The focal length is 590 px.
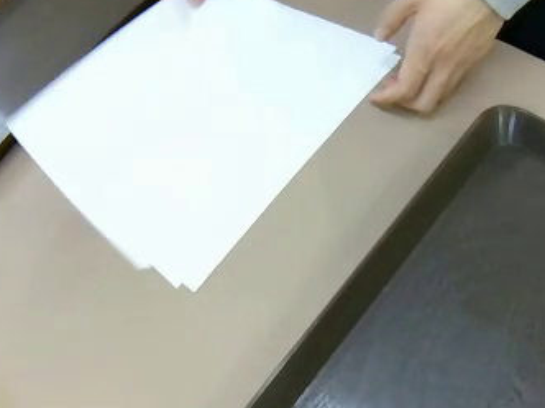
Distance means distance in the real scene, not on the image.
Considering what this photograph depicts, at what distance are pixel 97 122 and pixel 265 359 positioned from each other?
0.33 m

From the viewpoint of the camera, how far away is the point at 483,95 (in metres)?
0.51

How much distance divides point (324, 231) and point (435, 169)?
0.342 ft

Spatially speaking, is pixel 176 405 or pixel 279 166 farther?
pixel 279 166

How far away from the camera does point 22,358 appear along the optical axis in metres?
0.51

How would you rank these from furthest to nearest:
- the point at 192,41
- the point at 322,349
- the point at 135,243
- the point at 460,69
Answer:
the point at 192,41
the point at 135,243
the point at 460,69
the point at 322,349

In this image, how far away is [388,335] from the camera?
1.387 ft

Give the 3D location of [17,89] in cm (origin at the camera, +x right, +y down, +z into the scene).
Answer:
(-32.5, -15.0, 69.8)

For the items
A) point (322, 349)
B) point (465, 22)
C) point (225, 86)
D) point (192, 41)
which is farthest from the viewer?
point (192, 41)

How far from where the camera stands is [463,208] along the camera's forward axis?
45.6 cm

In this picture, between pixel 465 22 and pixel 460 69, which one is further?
pixel 460 69

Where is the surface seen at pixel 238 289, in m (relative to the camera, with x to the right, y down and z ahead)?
(-0.028, 0.069, 0.481)

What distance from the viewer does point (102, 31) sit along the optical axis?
700 millimetres

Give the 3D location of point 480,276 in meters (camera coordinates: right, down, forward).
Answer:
(0.156, 0.053, 0.425)

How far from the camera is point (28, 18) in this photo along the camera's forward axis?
776 mm

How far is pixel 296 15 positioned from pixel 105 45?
232mm

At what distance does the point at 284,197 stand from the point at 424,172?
121 mm

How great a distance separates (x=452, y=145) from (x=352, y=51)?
0.499 ft

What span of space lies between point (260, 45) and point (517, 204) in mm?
317

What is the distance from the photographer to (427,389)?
0.40 meters

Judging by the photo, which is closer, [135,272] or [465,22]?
[465,22]

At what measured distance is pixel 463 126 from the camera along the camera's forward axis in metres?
0.50

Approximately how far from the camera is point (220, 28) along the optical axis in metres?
0.65
